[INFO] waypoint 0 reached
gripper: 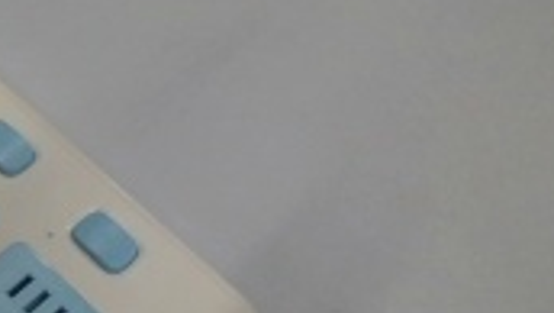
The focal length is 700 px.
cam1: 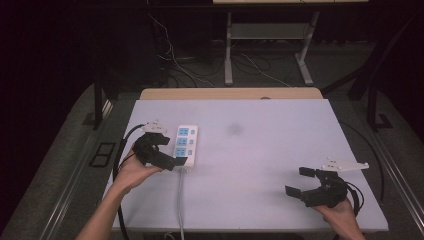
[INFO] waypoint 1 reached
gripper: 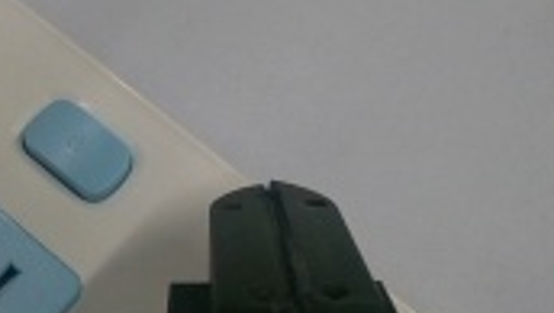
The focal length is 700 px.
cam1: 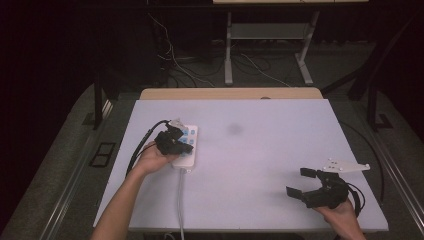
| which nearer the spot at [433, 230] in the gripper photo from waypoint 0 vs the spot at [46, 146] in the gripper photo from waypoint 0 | the spot at [46, 146] in the gripper photo from waypoint 0 |
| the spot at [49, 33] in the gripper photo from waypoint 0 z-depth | 26.1 cm |
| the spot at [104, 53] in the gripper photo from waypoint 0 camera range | 26.2 cm |
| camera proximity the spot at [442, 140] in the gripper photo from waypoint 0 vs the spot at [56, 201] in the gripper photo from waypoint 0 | the spot at [56, 201] in the gripper photo from waypoint 0 |
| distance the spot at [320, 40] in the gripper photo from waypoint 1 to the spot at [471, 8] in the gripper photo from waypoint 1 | 4.1 cm |
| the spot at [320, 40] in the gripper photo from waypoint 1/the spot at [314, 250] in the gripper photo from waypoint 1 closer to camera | the spot at [314, 250] in the gripper photo from waypoint 1 |
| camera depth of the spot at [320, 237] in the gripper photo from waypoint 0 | 24.1 cm |
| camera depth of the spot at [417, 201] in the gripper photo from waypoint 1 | 15.9 cm |
